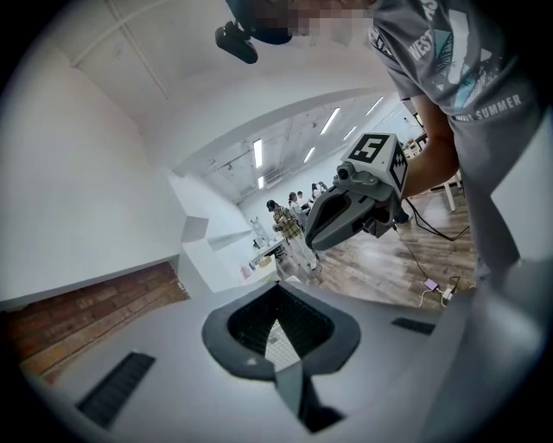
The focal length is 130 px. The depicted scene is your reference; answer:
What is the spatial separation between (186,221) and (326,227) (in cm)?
99.3

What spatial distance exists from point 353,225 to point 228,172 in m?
3.638

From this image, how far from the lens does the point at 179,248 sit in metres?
0.831

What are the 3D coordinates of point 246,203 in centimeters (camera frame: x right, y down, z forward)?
(-114.9, -66.4, 492.9)

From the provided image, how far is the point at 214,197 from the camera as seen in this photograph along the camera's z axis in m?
2.901

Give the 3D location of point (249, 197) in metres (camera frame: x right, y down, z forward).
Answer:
(-1.050, -0.898, 4.925)

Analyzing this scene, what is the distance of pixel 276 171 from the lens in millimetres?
4796

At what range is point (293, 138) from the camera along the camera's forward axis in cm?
339.0

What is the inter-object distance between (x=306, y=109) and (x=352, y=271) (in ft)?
7.453

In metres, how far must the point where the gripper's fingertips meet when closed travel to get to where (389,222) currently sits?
0.171

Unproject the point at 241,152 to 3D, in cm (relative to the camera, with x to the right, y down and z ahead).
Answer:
(-83.7, -163.5, 286.4)

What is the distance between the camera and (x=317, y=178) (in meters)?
4.947

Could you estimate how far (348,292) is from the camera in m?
1.411

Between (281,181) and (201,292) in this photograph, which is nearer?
(201,292)

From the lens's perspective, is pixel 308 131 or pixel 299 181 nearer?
pixel 308 131

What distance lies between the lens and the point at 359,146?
0.546 feet

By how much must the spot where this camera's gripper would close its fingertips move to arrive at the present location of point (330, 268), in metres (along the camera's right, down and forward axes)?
(0.962, 0.805, 2.066)

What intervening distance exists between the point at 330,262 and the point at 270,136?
10.338 feet

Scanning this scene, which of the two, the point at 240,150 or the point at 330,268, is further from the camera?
the point at 240,150

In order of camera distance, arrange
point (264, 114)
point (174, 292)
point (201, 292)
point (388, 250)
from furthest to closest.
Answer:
point (388, 250) > point (264, 114) > point (201, 292) > point (174, 292)

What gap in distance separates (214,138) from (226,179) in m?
2.684

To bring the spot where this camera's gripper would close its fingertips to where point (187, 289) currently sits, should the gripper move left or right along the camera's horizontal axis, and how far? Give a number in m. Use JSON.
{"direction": "left", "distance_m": 0.689}

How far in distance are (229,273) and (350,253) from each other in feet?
6.755

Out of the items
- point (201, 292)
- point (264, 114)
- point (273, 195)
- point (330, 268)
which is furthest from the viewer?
point (273, 195)

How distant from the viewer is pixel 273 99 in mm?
1063

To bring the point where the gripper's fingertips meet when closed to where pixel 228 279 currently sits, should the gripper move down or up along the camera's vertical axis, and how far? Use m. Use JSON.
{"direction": "down", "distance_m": 0.514}

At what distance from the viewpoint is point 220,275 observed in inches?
42.56
